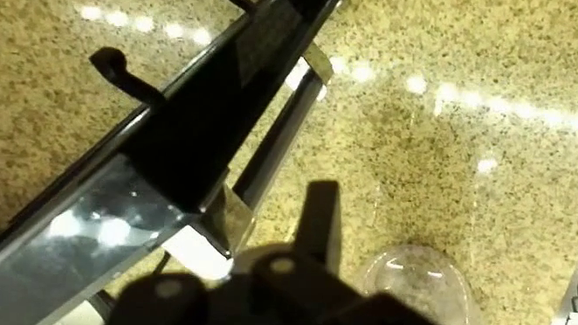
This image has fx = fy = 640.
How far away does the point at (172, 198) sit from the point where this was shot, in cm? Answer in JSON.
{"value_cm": 21.1}
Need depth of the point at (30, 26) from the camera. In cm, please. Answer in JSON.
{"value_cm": 54.7}
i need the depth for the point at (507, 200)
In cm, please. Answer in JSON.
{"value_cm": 51.5}
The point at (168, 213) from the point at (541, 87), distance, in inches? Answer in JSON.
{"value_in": 13.5}
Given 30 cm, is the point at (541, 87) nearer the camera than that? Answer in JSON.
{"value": false}
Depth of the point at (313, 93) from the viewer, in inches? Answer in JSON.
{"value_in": 15.5}
